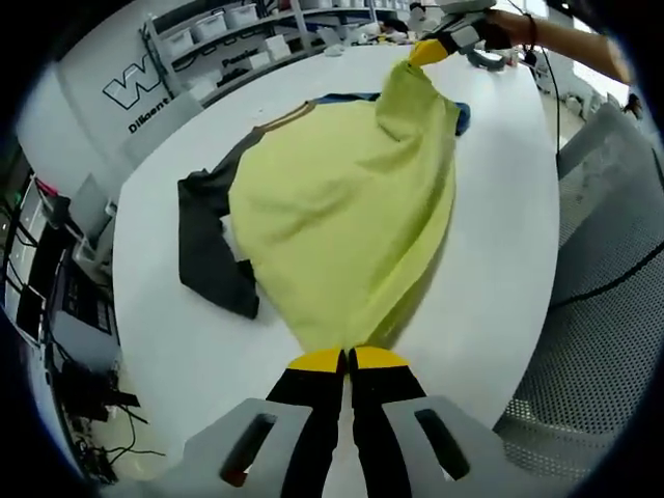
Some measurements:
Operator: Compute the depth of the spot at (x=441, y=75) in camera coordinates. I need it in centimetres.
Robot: approx. 41.2 centimetres
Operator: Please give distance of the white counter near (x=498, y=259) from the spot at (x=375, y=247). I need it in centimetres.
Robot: approx. 10.8 centimetres
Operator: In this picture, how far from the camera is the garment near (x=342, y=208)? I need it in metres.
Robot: approx. 0.195 metres
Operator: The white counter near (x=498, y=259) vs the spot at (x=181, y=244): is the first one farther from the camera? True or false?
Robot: false
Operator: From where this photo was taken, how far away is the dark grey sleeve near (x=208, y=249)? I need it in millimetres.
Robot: approx. 191 millimetres
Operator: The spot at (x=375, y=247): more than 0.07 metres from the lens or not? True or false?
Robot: true
